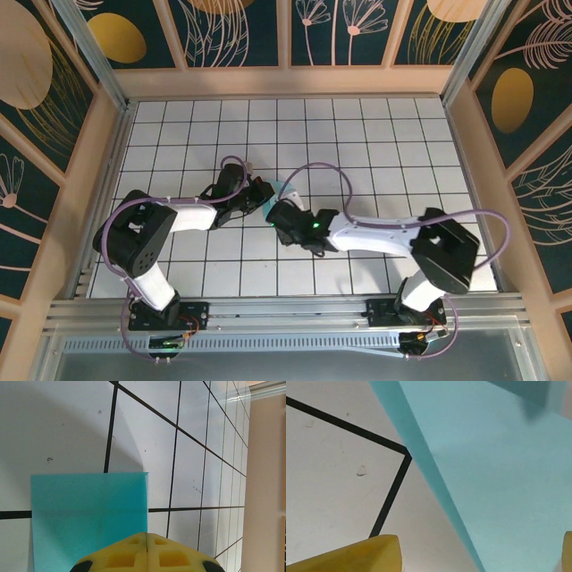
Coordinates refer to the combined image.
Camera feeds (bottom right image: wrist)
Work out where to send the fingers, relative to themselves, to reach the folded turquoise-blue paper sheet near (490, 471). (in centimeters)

right 0.4 cm, then up 0.6 cm, then forward 3.4 cm

